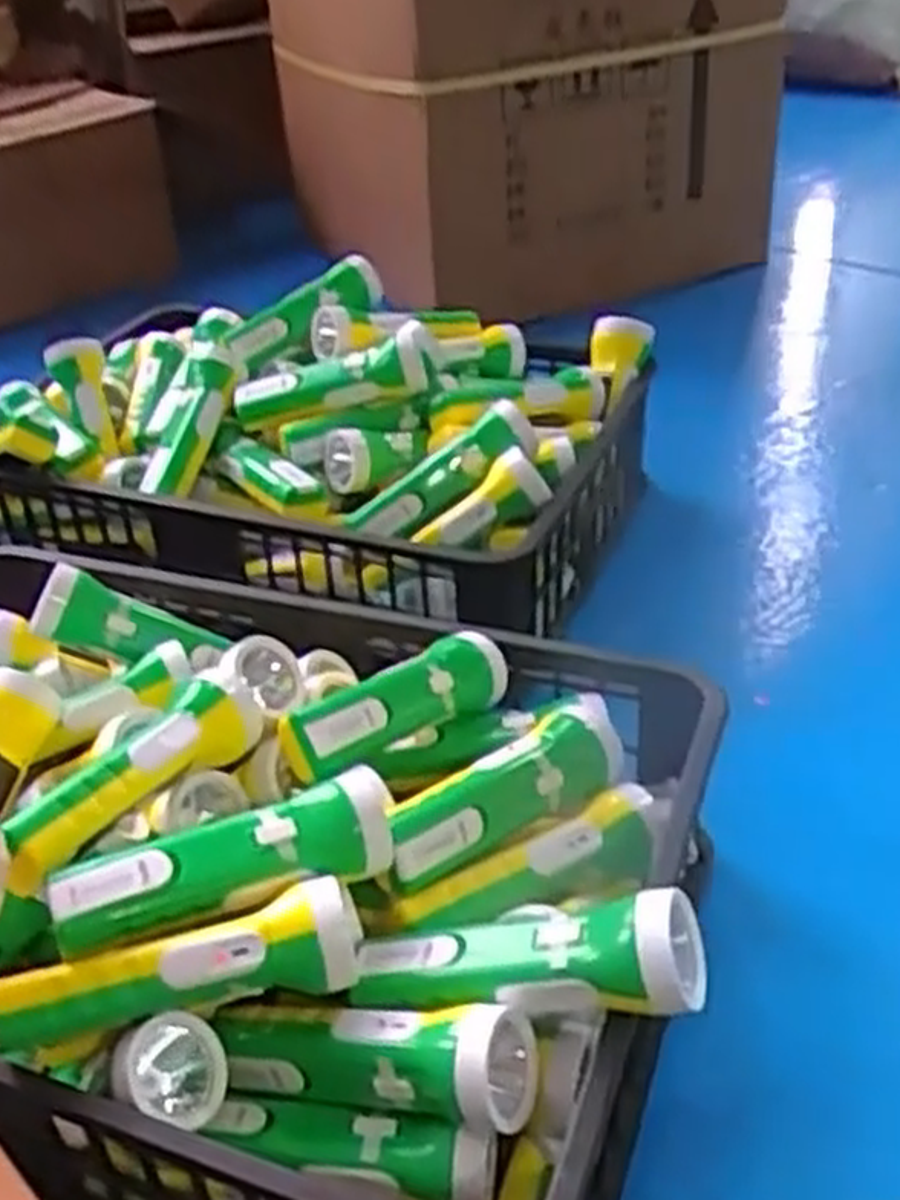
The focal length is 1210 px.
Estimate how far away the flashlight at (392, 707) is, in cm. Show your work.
Endpoints: (282, 750), (504, 656)
True size: about 15.0 cm
Size in pixels = sqrt((504 - 282)^2 + (750 - 656)^2) = 241 px
Distance = focal length * true size / size in pixels = 1210 * 15.0 / 241 = 75.3 cm
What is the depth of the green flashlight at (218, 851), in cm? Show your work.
Endpoints: (51, 930), (387, 815)
True size: about 17.7 cm
Size in pixels = sqrt((387 - 51)^2 + (930 - 815)^2) = 355 px
Distance = focal length * true size / size in pixels = 1210 * 17.7 / 355 = 60.3 cm
